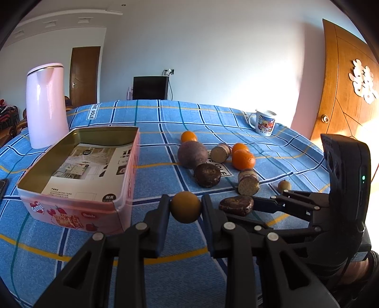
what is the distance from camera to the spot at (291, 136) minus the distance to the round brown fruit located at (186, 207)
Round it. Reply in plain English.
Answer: by 36 cm
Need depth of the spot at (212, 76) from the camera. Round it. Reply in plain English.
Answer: 131 cm from the camera.
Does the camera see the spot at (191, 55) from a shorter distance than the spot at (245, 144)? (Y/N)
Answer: N
